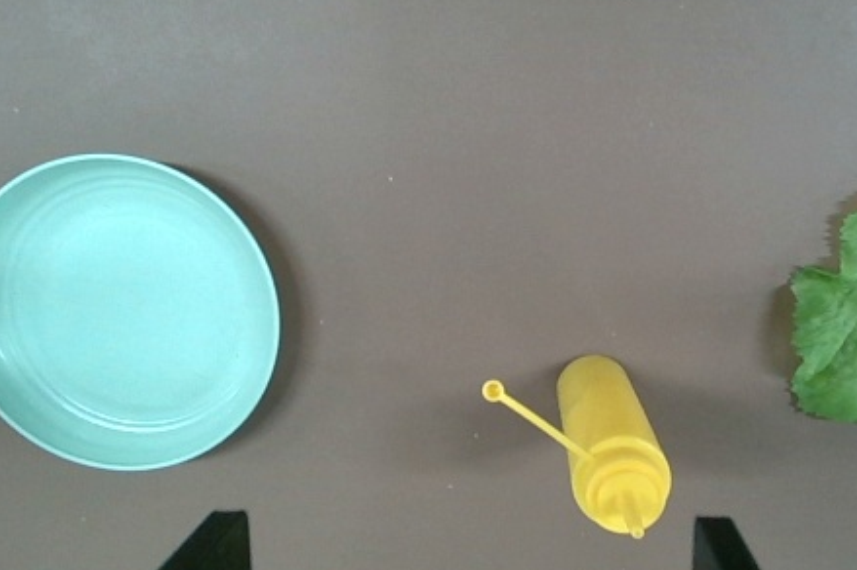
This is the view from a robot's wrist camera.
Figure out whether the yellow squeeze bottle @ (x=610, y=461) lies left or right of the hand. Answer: Right, that's it.
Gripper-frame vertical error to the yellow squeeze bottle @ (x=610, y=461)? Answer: The gripper should go 2.2 in down.
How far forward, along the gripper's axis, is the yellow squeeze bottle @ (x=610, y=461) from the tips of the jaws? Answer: 7.2 in.
